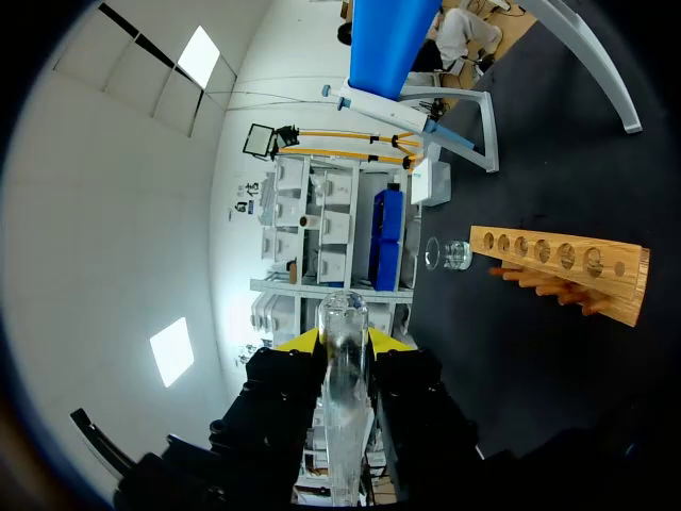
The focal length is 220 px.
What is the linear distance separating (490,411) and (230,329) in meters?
2.98

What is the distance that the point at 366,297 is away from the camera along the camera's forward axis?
1.91 m

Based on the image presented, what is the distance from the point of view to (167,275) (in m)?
1.67

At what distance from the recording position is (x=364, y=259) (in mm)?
2423

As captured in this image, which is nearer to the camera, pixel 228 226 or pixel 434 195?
pixel 434 195

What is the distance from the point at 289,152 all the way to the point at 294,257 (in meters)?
0.91

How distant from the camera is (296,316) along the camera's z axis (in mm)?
1945

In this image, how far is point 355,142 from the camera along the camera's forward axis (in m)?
2.22

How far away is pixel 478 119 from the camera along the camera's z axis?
1.132 feet

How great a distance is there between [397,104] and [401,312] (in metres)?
2.19

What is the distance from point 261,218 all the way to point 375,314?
156.9cm

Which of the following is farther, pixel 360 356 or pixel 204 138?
pixel 204 138

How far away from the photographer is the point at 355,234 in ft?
7.87

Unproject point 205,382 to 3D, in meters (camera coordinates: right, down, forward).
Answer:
(-1.850, 1.786, 2.166)

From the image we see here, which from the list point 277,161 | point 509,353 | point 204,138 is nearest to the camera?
point 509,353

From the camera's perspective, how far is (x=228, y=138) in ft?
7.41

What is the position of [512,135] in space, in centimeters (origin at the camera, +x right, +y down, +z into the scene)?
(27.0, -18.2, 25.2)

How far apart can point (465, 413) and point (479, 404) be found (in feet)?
0.17

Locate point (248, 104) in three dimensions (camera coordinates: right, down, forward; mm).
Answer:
(-1209, -1802, 2208)

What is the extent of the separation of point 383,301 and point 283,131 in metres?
1.75

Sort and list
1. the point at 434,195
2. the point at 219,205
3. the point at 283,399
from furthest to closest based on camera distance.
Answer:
the point at 219,205 > the point at 434,195 > the point at 283,399

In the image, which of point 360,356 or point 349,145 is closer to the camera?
point 360,356

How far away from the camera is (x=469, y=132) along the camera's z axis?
0.39m
